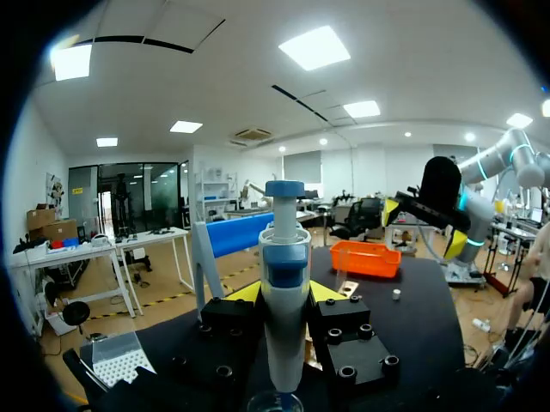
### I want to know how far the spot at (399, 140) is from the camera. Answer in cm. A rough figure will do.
400 cm

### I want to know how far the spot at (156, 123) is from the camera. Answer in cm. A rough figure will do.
263 cm

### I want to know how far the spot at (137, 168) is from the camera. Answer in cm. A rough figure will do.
406 cm

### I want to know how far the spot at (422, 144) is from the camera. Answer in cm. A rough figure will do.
384 cm

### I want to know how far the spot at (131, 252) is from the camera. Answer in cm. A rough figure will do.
215 cm

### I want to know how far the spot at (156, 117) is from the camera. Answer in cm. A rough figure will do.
240 cm

